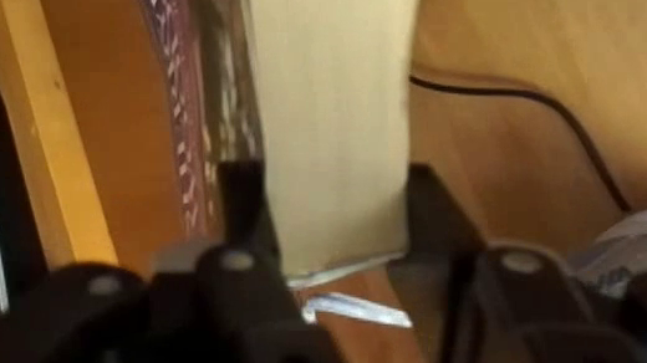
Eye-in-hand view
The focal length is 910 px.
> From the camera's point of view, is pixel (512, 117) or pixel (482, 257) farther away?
pixel (512, 117)
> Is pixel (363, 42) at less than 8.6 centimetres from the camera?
no
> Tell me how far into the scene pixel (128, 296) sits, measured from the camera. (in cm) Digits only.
11.8
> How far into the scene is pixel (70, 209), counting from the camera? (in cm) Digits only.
37.2
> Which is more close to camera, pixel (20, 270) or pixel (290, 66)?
pixel (290, 66)
